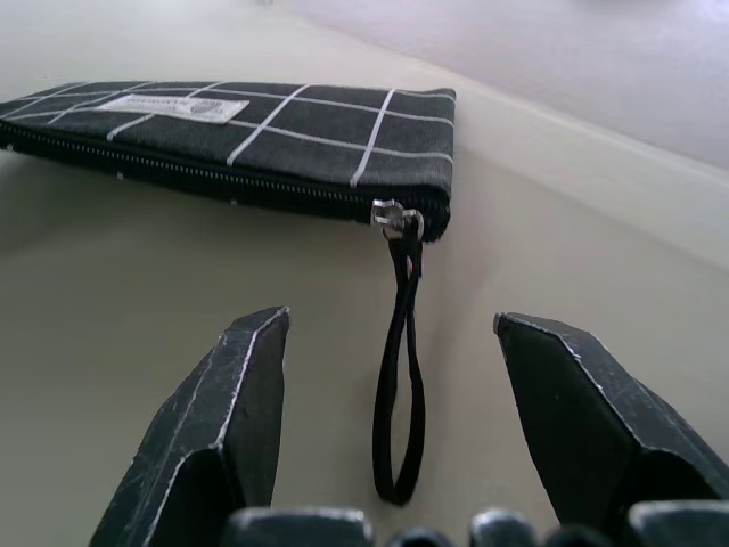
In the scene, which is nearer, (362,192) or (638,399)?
(638,399)

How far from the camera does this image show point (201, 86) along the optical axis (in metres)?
0.210

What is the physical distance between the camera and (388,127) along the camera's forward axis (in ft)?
0.580

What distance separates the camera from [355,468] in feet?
0.371

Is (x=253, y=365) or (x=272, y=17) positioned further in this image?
(x=272, y=17)

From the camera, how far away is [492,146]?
227 mm

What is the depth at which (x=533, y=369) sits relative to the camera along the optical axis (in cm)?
8.4

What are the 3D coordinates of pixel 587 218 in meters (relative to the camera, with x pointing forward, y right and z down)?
(0.190, 0.097, -0.023)

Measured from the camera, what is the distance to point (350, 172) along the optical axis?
0.461ft

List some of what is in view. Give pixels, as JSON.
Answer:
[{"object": "thin zipper cord", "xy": [400, 376]}]

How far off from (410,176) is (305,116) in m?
0.060

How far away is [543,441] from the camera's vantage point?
0.079m

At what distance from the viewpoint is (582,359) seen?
70 millimetres

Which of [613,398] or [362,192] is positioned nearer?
[613,398]

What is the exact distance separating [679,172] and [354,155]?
0.534 feet

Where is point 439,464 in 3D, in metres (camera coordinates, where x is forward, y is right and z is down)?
(0.113, 0.020, 0.049)

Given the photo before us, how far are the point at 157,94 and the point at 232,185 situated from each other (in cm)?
8.9

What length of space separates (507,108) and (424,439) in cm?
20.0
